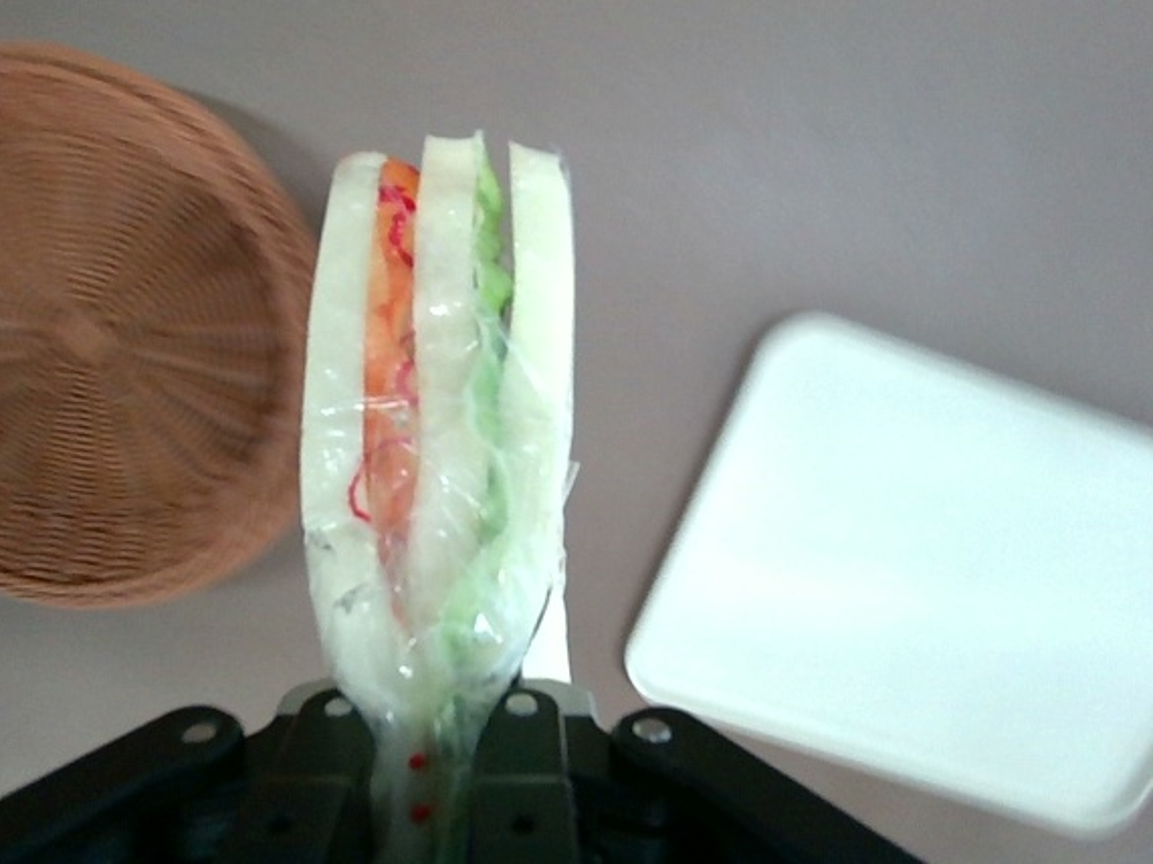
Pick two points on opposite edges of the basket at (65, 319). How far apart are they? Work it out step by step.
Physical span ≈ 28.7 cm
Edge pixels: (87, 55), (87, 606)
Span in the image = 606 - 55 = 551 px
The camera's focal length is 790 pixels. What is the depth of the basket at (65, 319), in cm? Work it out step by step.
Depth = focal length * physical span / span in the image = 790 * 28.7 / 551 = 41.1 cm
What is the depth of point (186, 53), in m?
0.407
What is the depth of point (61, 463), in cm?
45.4
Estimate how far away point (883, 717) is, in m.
0.523
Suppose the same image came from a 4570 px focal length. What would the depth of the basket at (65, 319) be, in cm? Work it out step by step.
Depth = focal length * physical span / span in the image = 4570 * 28.7 / 551 = 238.0 cm
